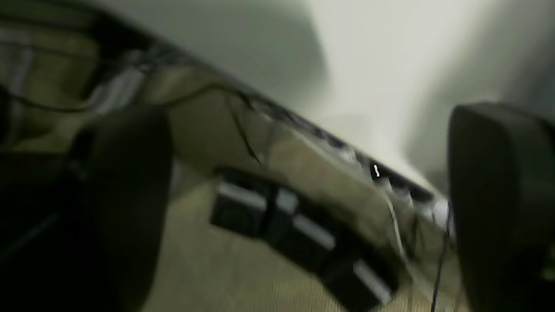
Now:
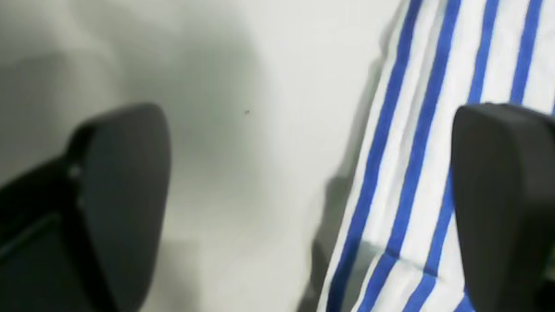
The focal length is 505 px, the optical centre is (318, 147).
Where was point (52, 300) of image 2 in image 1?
on the gripper
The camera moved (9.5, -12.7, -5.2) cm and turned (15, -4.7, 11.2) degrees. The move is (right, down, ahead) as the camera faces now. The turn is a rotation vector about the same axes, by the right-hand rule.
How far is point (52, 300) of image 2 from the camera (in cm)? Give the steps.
Match in image 1: it moves with the camera, so can't triangulate
Depth ≈ 7.4 cm
